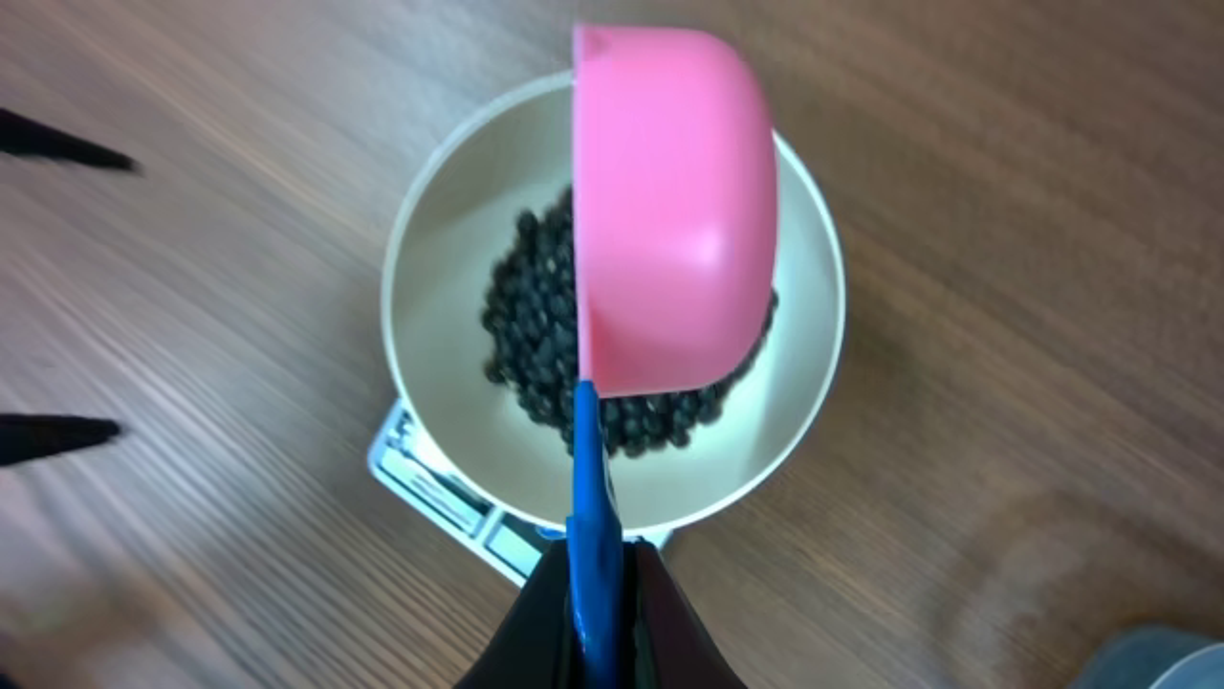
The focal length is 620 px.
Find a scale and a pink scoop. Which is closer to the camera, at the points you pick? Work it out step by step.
Scale: pixel (410, 466), depth ~ 32.4 cm
Pink scoop: pixel (674, 131), depth ~ 11.4 cm
Depths: 11.4 < 32.4
Closer to the camera: pink scoop
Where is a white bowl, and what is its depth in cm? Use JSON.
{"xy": [494, 173], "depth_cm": 25.7}
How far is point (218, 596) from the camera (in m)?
0.363
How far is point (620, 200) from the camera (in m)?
0.112
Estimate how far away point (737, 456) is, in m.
0.241
